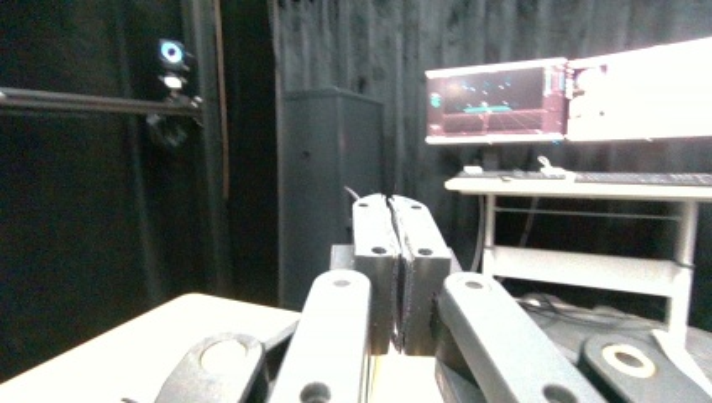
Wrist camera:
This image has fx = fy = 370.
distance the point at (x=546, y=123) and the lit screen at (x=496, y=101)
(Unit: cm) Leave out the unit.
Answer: 24
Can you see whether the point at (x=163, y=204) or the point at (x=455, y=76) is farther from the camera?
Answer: point at (x=455, y=76)
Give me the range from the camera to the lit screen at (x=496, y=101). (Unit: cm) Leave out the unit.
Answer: 166
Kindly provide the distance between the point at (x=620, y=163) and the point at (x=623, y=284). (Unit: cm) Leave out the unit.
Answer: 53
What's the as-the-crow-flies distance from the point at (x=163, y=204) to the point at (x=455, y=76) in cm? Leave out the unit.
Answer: 140
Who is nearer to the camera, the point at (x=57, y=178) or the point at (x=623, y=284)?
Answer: point at (x=57, y=178)
